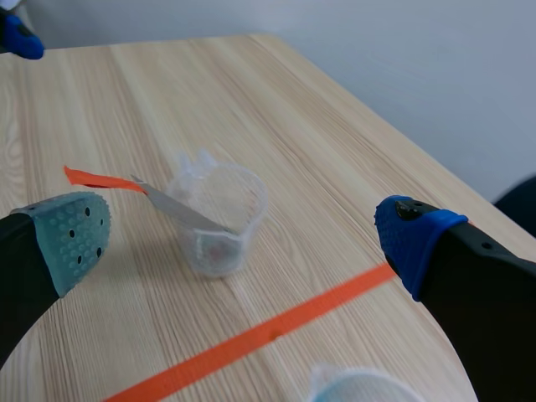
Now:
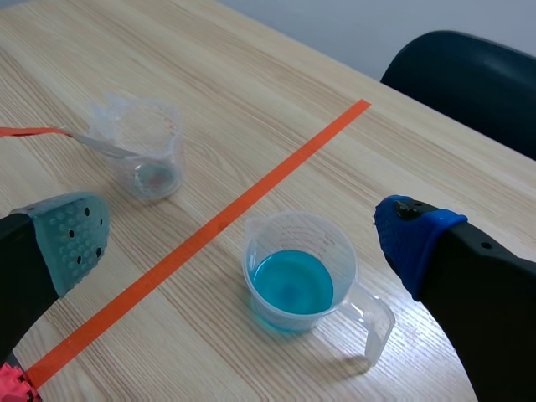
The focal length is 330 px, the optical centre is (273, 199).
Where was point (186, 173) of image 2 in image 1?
[251, 253]
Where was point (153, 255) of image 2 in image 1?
[186, 346]
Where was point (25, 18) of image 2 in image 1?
[153, 54]
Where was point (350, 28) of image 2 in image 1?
[455, 130]
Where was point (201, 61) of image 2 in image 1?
[300, 132]
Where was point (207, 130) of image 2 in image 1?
[287, 208]
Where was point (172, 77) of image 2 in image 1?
[266, 141]
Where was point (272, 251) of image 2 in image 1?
out of view
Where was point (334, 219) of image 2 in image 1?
[414, 372]
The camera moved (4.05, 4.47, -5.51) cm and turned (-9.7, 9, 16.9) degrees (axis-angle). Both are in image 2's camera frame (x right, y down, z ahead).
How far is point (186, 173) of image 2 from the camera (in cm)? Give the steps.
In image 1: (251, 253)
Lens distortion: small
With the camera's turn undone = (251, 253) rotated by (9.7, -9, -16.9) degrees = (208, 210)
Disparity in y = 210 - 173 = 37 px
Pixels from centre = 210 - 199 = 11 px
Depth = (focal length * move down - pixels from centre * move ahead) / disparity = (330 * 4.47 - 11 * (-5.51)) / 37 = (1475.1 - (-60.61)) / 37 = 1535.71 / 37 = 41.5 cm
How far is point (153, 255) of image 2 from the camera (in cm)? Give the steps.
In image 1: (186, 346)
Lens distortion: small
With the camera's turn undone = (186, 346) rotated by (9.7, -9, -16.9) degrees = (175, 314)
Disparity in y = 314 - 255 = 59 px
Pixels from centre = 314 - 199 = 115 px
Depth = (focal length * move down - pixels from centre * move ahead) / disparity = (330 * 4.47 - 115 * (-5.51)) / 59 = (1475.1 - (-633.65)) / 59 = 2108.75 / 59 = 35.7 cm
